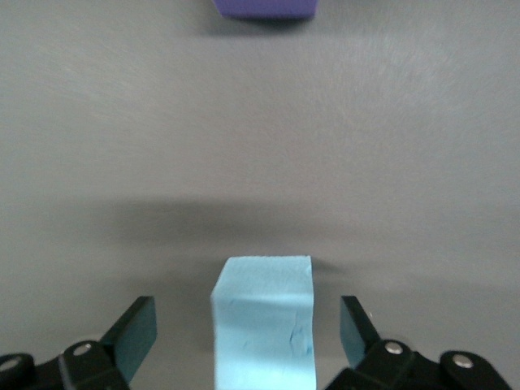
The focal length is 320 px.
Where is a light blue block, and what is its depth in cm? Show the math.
Location: (262, 296)
Edge pixels: (213, 325), (311, 322)
Size in the image = sqrt((311 - 213)^2 + (325 - 322)^2) = 98 px
True size: about 5.3 cm
Depth = focal length * true size / size in the image = 320 * 5.3 / 98 = 17.3 cm
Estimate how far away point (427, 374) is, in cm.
9.8
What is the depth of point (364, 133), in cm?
20.9
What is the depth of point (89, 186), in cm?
23.0
